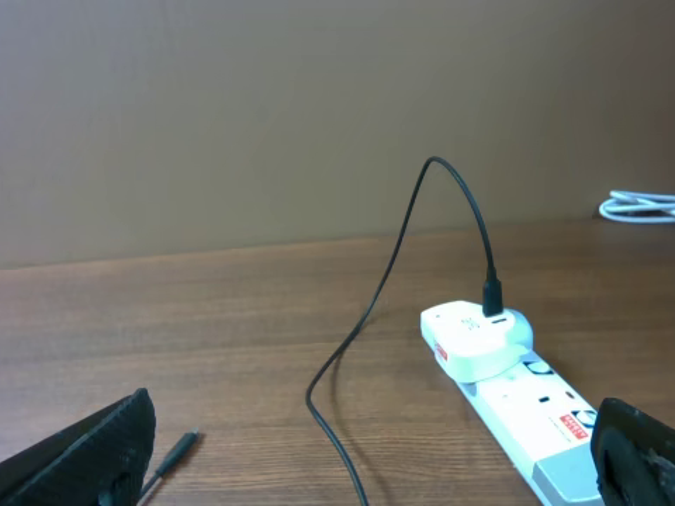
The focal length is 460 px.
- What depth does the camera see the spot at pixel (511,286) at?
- About 46.8 centimeters.
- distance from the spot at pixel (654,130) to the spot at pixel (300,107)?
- roughly 45.0 centimeters
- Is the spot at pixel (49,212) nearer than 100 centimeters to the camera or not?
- Yep
